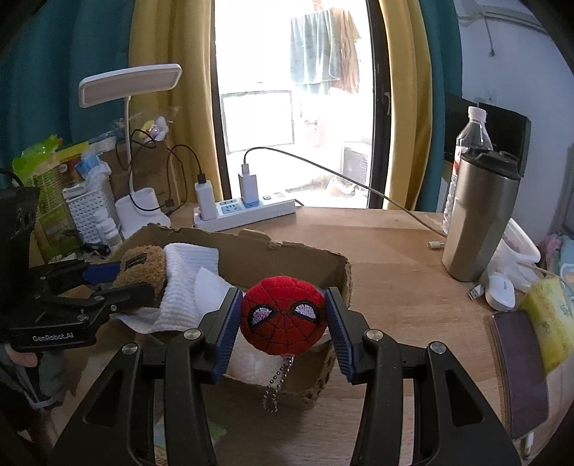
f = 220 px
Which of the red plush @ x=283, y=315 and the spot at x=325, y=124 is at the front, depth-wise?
the red plush @ x=283, y=315
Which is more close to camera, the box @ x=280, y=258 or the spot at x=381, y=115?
the box @ x=280, y=258
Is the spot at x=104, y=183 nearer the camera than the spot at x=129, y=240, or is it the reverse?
the spot at x=129, y=240
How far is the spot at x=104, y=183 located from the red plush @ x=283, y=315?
~46.4 cm
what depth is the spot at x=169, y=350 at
~6.4 cm
